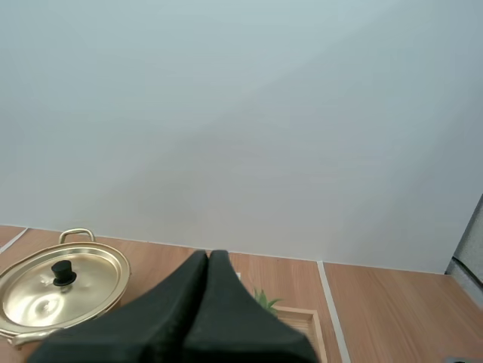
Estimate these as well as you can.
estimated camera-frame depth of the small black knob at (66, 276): 38 centimeters
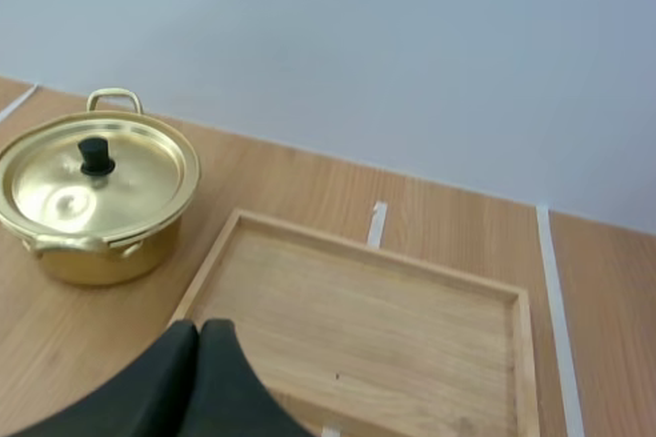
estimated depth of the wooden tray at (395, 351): 39 centimeters
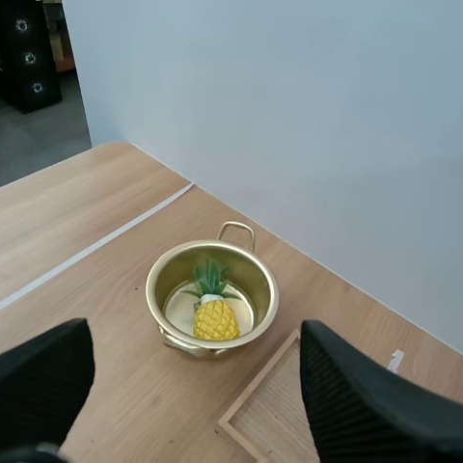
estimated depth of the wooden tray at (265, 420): 42 centimeters
